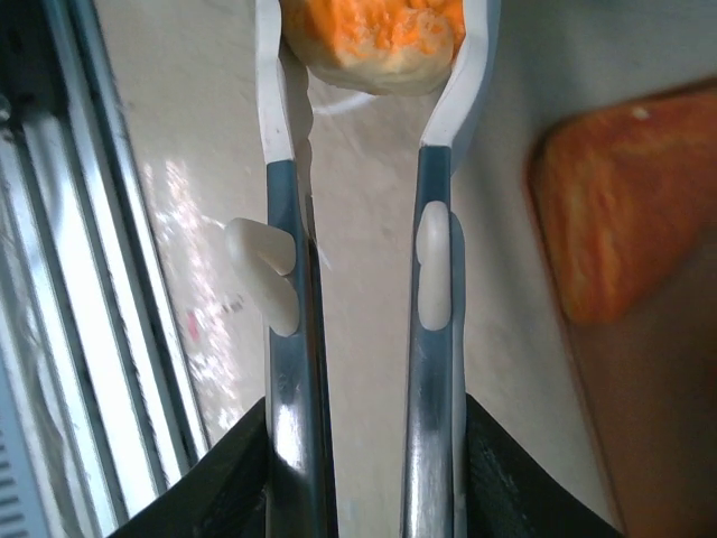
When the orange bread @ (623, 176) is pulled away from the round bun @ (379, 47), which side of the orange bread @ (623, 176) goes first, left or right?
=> right
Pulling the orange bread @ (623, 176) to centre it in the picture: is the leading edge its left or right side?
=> left
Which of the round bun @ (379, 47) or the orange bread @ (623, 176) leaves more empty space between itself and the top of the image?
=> the orange bread
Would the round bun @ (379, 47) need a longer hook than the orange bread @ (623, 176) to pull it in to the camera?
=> no
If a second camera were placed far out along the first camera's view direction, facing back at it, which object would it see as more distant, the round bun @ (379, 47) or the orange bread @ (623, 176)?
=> the round bun
